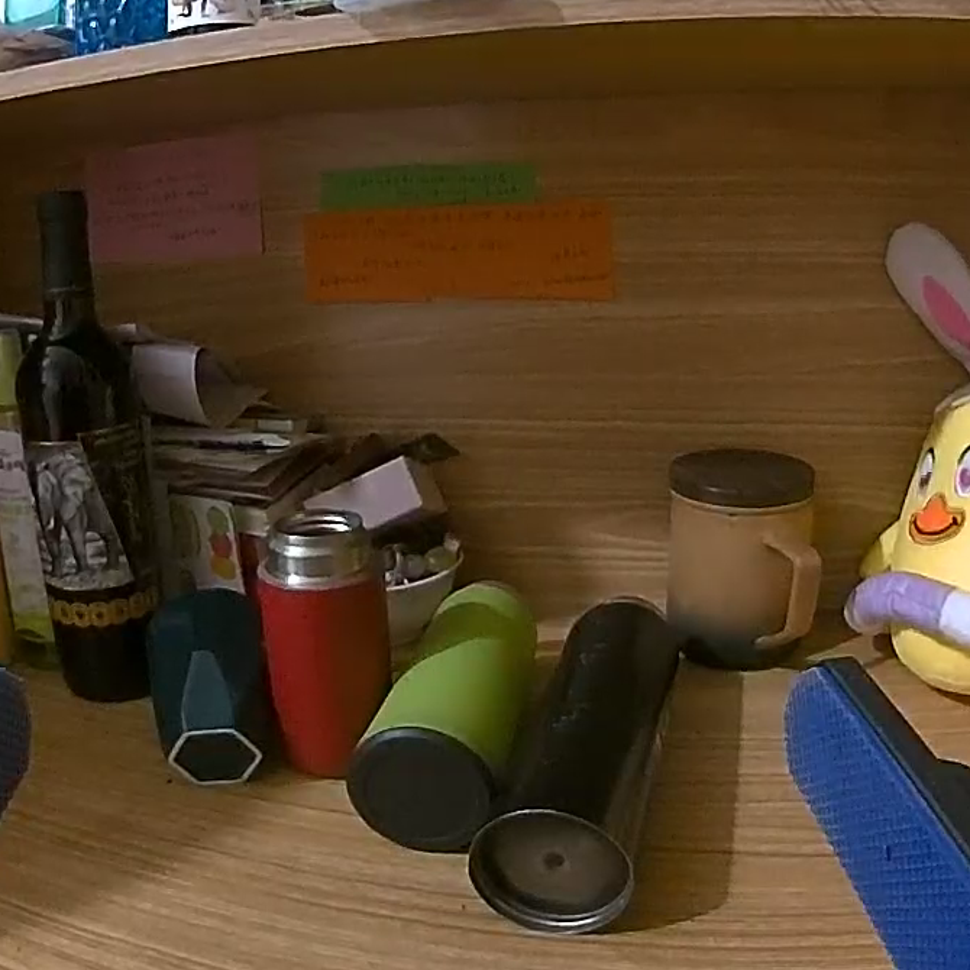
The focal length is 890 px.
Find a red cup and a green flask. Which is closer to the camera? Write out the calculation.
Red cup: pixel (325, 642), depth ~ 40.2 cm
Green flask: pixel (446, 713), depth ~ 36.4 cm
Depths: 36.4 < 40.2
Closer to the camera: green flask
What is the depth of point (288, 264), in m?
0.61
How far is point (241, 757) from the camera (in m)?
0.41
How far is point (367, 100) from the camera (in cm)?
52.5
